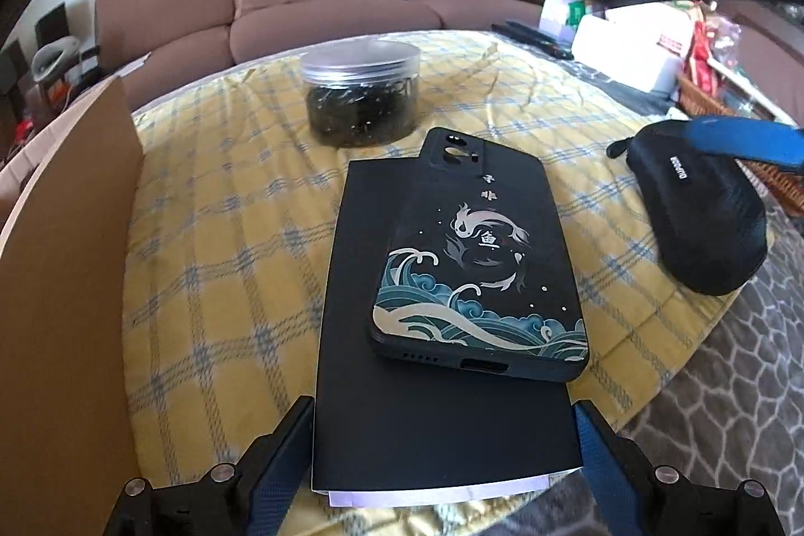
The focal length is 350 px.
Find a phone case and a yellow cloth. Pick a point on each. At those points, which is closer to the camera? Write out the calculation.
Phone case: pixel (476, 290), depth ≈ 11.6 cm
Yellow cloth: pixel (237, 197), depth ≈ 17.0 cm
Depths: 11.6 < 17.0
Answer: phone case
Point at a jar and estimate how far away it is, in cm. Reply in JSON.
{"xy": [361, 82], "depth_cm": 16.9}
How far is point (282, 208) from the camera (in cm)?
16.7
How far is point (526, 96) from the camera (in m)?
0.29
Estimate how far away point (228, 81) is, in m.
0.28
